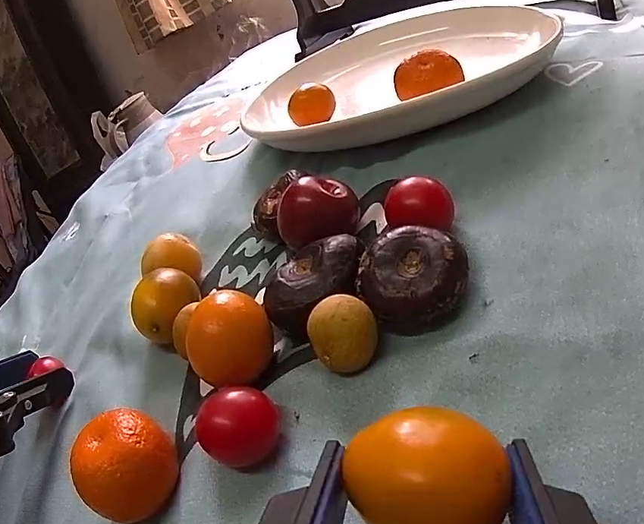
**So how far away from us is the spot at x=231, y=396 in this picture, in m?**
Around 0.158 meters

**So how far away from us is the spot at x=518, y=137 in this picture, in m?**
Around 0.234 meters

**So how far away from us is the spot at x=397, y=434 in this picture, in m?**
Around 0.099 meters

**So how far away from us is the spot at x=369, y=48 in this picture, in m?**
Around 0.436 meters

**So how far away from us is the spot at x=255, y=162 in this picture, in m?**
Around 0.355 meters

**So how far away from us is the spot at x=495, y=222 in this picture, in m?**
Around 0.191 meters

